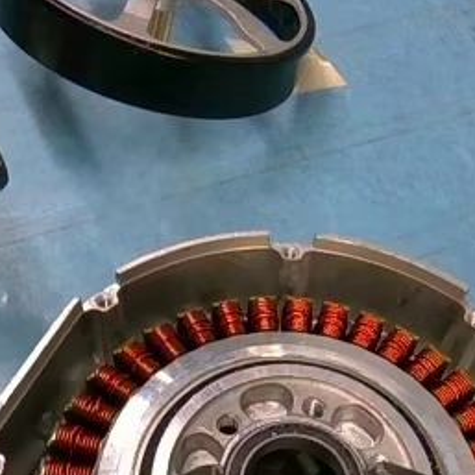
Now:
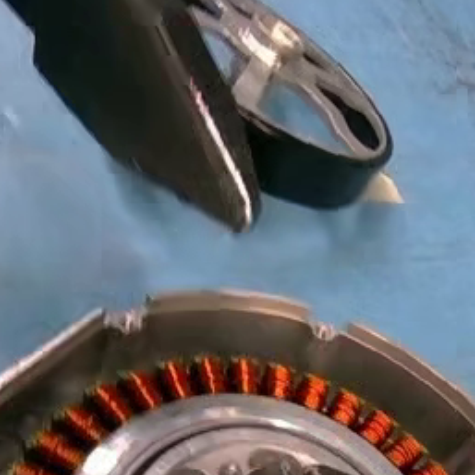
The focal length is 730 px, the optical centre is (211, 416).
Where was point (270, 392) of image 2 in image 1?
[257, 327]
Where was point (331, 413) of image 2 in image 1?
[320, 329]
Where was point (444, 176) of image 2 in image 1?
[390, 48]
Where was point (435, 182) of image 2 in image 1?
[382, 57]
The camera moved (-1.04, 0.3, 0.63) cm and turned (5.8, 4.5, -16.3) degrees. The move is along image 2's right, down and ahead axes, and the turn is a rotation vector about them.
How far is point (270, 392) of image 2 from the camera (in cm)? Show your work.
Match in image 1: (257, 327)
Lens distortion: small
Without the rotation = (257, 327) rotated by (-5.8, -4.5, 16.3) degrees = (213, 409)
Disparity in x = 213 - 270 = -57 px
Pixels from centre = 213 - 211 = 2 px
Depth = (focal length × move right - pixels from centre × move ahead) / disparity = (730 × (-1.04) - 2 × 0.63) / (-57) = (-759.2 - 1.26) / (-57) = -760.46 / (-57) = 13.3 cm
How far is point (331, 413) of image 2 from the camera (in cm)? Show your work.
Match in image 1: (320, 329)
Lens distortion: small
Without the rotation = (320, 329) rotated by (-5.8, -4.5, 16.3) degrees = (272, 428)
Disparity in x = 272 - 331 = -59 px
Pixels from centre = 272 - 211 = 61 px
Depth = (focal length × move right - pixels from centre × move ahead) / disparity = (730 × (-1.04) - 61 × 0.63) / (-59) = (-759.2 - 38.43) / (-59) = -797.63 / (-59) = 13.5 cm
